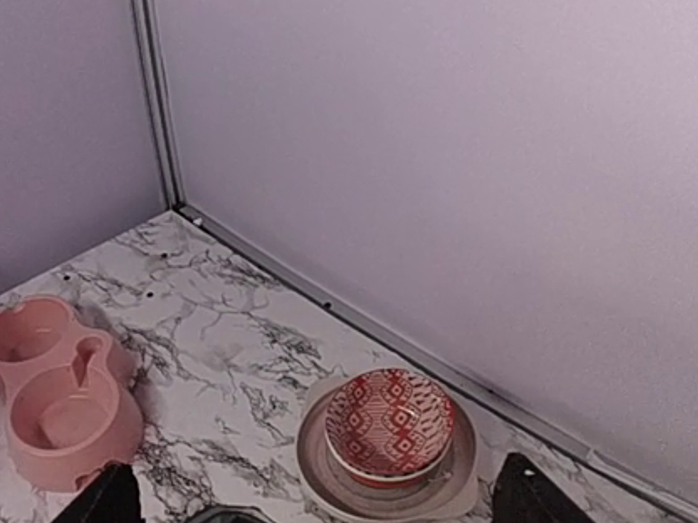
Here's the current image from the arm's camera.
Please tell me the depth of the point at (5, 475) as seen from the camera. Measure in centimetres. 53.7
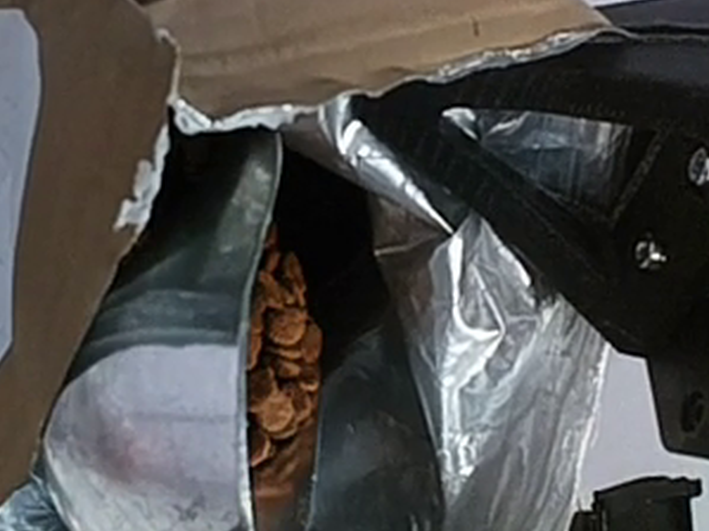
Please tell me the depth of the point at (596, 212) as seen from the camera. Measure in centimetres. 16.0
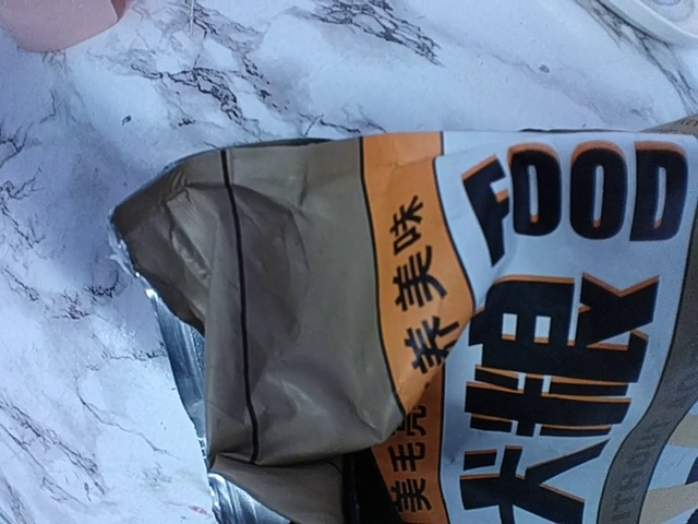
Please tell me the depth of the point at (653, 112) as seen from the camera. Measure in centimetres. 14.9
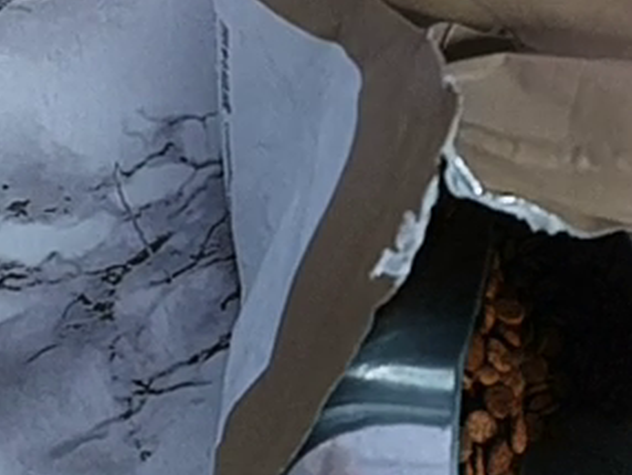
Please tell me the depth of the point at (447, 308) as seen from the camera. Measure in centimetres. 10.8
